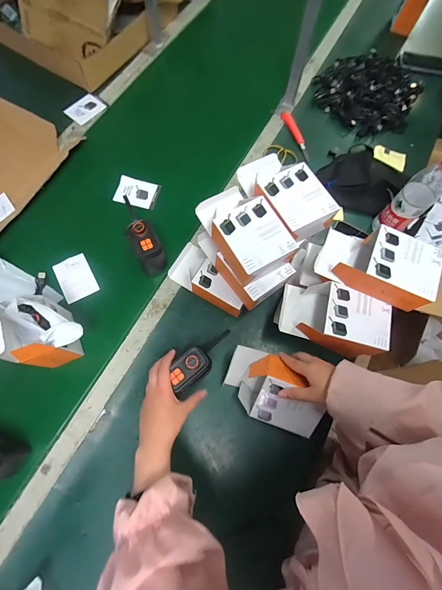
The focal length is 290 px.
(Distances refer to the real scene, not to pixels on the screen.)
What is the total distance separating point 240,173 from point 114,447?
1.820 ft

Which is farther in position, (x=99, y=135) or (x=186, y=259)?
(x=99, y=135)

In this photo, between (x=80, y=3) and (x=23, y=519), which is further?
(x=80, y=3)

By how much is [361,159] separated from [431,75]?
0.413 m

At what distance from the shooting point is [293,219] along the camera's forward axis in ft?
1.552

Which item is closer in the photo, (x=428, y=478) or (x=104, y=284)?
(x=428, y=478)

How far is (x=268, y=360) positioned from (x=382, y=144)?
69.9 centimetres

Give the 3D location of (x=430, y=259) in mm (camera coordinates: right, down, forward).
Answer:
(338, -57, 461)

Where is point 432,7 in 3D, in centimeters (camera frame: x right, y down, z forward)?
(81.5, -110.9, 110.4)

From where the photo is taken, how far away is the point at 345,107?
78.6cm

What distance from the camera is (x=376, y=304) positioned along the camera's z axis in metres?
0.494

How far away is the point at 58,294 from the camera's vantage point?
605 millimetres

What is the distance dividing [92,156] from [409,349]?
113.0cm

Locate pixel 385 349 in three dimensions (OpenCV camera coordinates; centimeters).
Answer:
(27.1, 9.0, 47.2)

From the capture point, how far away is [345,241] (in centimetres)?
52.7

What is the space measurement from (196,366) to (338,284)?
285 mm

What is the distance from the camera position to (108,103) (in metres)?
0.767

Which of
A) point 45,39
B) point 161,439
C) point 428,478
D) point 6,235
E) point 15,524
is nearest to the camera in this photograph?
point 428,478

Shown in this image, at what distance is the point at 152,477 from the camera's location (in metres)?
0.372

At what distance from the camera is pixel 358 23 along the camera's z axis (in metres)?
0.946

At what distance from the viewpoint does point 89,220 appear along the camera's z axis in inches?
25.70

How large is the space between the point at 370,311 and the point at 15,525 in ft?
2.249

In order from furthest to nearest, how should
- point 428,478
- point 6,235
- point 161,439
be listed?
point 6,235 > point 161,439 > point 428,478
